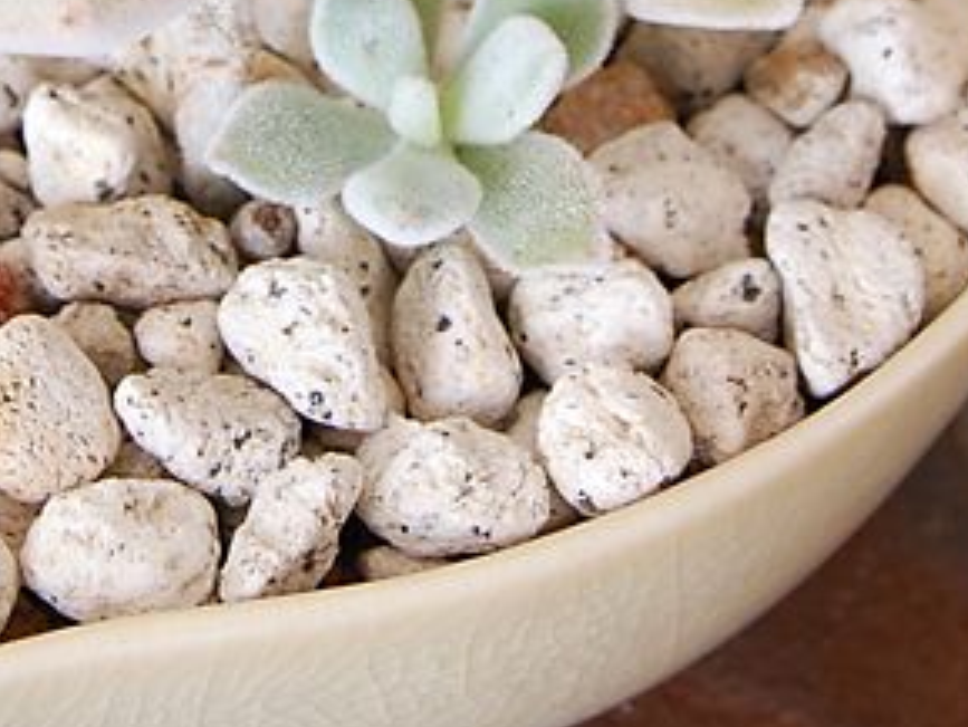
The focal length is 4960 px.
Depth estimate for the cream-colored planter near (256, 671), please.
464 mm.
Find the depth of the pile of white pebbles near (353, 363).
487 mm.
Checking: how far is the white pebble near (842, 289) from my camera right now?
495 mm.
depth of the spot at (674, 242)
507 mm.
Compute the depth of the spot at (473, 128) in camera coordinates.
491 mm.
